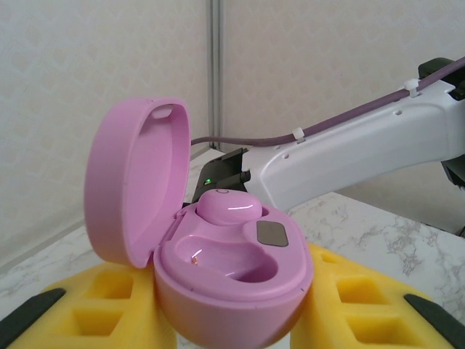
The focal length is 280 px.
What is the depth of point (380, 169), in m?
0.24
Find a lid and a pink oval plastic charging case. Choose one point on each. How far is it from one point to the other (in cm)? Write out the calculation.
Lid: at (138, 163), depth ≈ 7.9 cm
Pink oval plastic charging case: at (233, 265), depth ≈ 7.1 cm
Offset across the image ≈ 3.7 cm
Depth offset = 7.9 - 7.1 = 0.8 cm
Straight-line distance = √(offset across the image² + depth offset²) = √(3.7² + 0.8²) = 3.8 cm
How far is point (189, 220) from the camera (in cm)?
8.5
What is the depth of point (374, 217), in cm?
65.8
